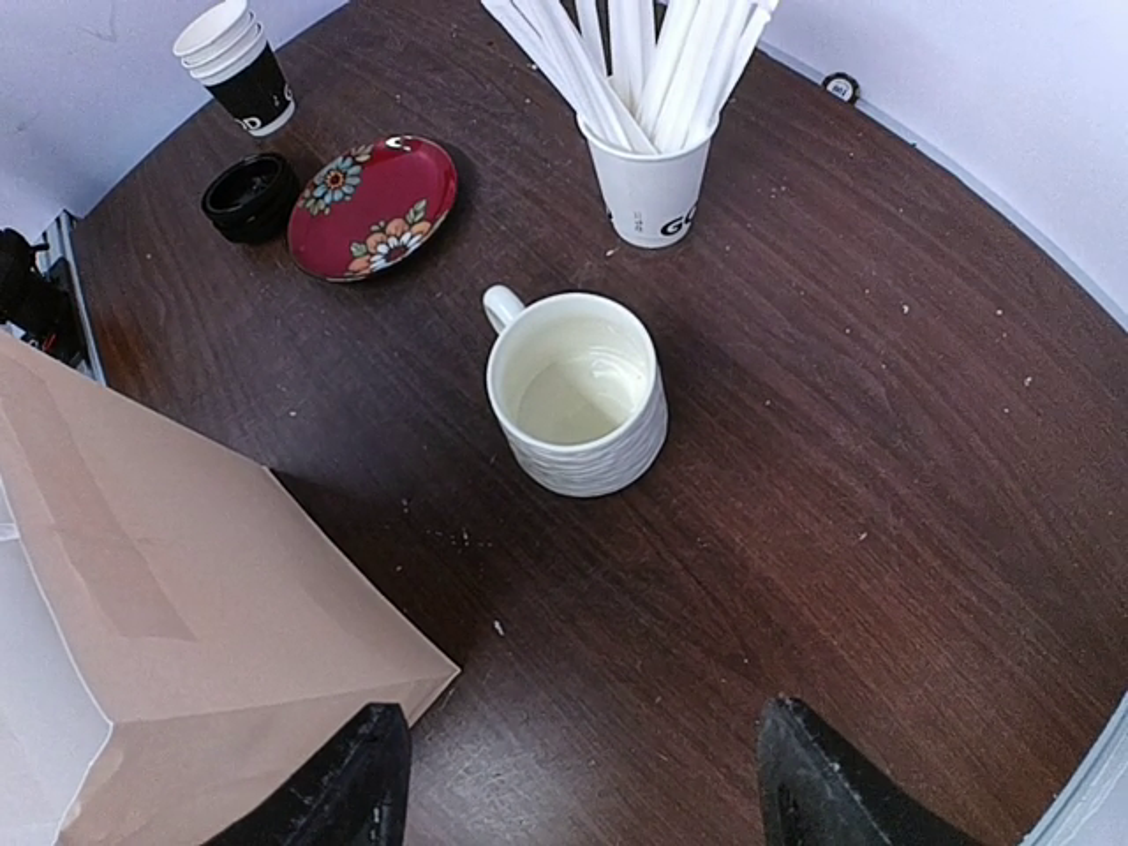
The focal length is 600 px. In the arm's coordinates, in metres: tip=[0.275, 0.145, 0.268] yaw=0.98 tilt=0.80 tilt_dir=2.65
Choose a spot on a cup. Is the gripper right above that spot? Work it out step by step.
Cup: at (573, 379)
Where the gripper would land: (627, 674)
Offset right in the image ≈ -0.025 m
Offset up in the image ≈ 0.175 m
Image right, in the arm's axes = (cos(yaw), sin(yaw)) = (cos(0.98), sin(0.98)) = (0.557, 0.830)
Image up, in the arm's axes = (-sin(yaw), cos(yaw)) = (-0.830, 0.557)
Move = offset right · image right + offset up · image up = -0.025 · (0.557, 0.830) + 0.175 · (-0.830, 0.557) = (-0.159, 0.077) m
New position = tip + move = (0.275, 0.145) + (-0.159, 0.077) = (0.116, 0.222) m
Distance to move = √((-0.159)² + 0.077²) = 0.177 m
Lined up (within 0.02 m)? 0.177 ≥ 0.02, so no
